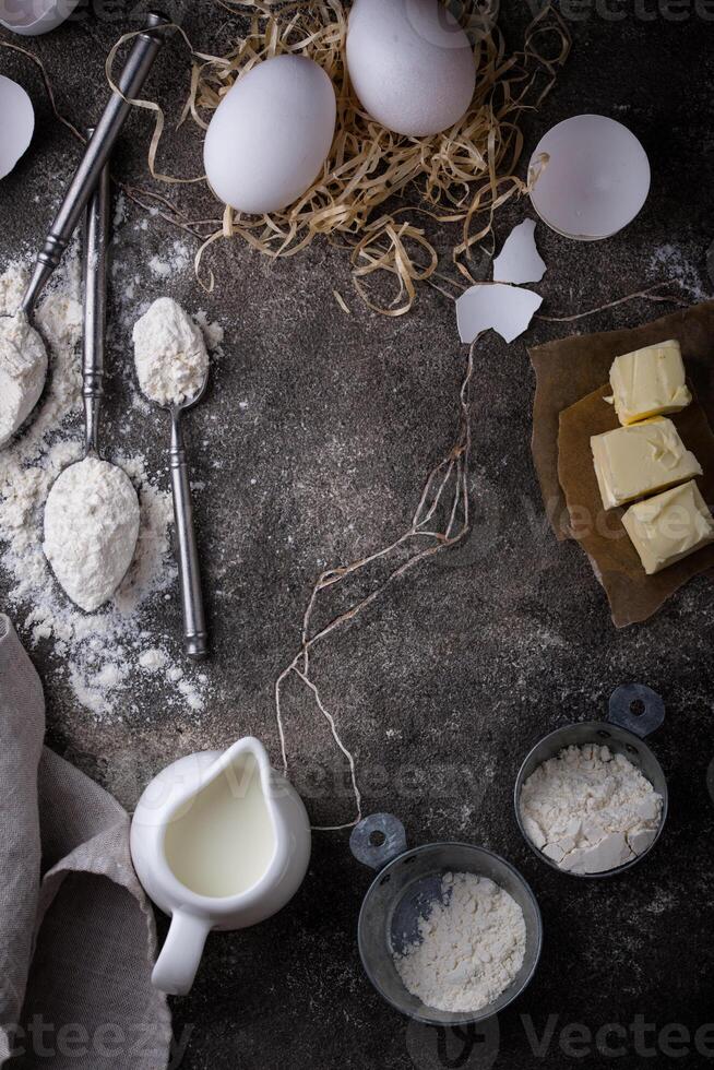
> Before the grasp: does the whole white egg at column 271, row 134 fit within a 1.9 cm grip aperture?
Options: No | Yes
No
> how long is the broken eggshell fragment at column 495, row 310 actually, not in the image
Options: 7.1 cm | 3.4 cm
3.4 cm
> Roughly how long would you say the white ceramic milk jug at column 216, row 849 is?
Options: 18.0 cm | 9.5 cm
9.5 cm
> The butter cube at column 641, row 461 — how wide is it in reality?
Options: 3.7 cm | 2.5 cm
3.7 cm
